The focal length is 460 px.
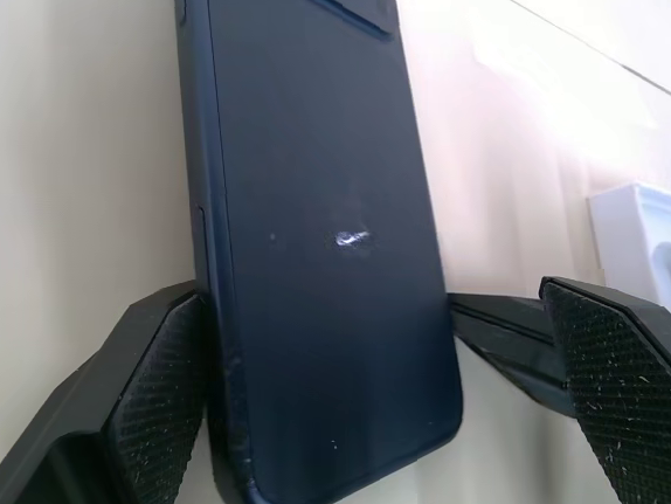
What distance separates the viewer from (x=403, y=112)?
14.1 cm

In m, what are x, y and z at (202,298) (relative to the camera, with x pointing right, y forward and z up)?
(-0.024, 0.085, -0.009)

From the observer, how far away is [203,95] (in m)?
0.090

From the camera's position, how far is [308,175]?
103 mm

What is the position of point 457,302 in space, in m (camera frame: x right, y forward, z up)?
(0.036, 0.137, -0.015)

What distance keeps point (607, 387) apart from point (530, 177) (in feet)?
0.450

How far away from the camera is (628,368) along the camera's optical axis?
6.9 centimetres

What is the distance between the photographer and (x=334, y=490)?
93 mm

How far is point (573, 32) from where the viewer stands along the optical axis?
0.256 metres

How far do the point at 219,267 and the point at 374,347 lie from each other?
4.3 cm

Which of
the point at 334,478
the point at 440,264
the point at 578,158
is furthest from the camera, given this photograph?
the point at 578,158

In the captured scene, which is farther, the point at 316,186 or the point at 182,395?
the point at 316,186

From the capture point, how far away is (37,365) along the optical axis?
0.085 meters

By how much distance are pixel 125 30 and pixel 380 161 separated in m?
0.070

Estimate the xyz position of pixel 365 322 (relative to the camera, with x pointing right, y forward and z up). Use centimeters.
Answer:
(0.7, 10.7, -1.6)

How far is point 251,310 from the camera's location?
8.5 cm

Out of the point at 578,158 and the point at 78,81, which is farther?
the point at 578,158

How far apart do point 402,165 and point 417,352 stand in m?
0.053

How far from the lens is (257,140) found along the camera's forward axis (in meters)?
0.095

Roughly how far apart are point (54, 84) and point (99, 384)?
70 millimetres

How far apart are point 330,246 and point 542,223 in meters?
0.125

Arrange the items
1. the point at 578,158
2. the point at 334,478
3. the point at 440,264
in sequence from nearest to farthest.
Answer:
1. the point at 334,478
2. the point at 440,264
3. the point at 578,158
